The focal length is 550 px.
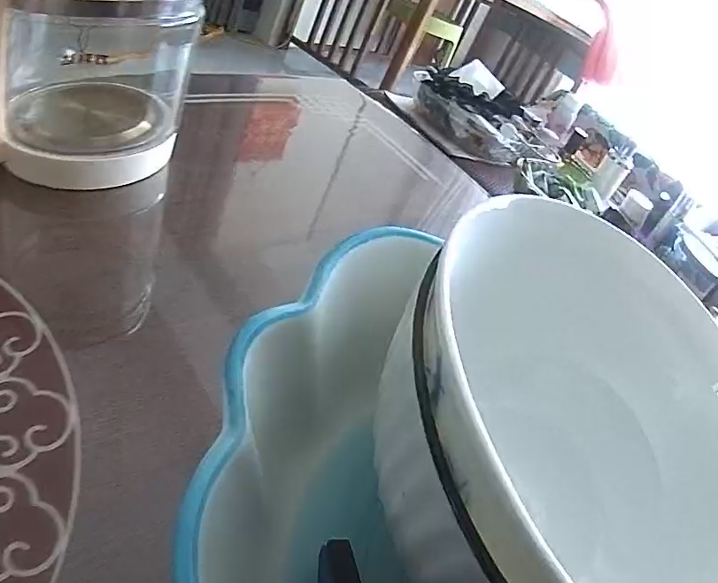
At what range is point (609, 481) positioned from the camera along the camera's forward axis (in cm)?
12.3

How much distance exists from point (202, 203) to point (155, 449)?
0.697 ft

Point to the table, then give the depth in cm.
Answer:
[88,255], 31.3 cm

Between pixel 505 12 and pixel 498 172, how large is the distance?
264.8 cm

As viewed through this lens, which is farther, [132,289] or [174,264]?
[174,264]

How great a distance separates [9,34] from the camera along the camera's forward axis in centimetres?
27.9

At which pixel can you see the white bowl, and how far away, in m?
(610, 449), 0.128 m

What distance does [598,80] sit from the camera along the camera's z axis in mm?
2382

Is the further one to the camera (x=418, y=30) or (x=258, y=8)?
(x=258, y=8)

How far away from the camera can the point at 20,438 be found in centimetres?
21.1

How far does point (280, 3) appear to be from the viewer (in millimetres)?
2227

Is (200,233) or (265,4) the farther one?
(265,4)

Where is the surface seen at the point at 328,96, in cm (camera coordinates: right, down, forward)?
(-2.9, -24.4, 64.9)

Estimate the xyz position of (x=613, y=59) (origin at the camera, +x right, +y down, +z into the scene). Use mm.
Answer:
(1269, -1200, 2319)

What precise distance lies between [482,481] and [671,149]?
301.8 centimetres

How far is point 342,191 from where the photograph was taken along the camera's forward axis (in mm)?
481

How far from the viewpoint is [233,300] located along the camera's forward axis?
12.98 inches

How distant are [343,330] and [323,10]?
2400mm

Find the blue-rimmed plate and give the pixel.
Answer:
(265,449)

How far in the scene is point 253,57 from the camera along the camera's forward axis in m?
2.146
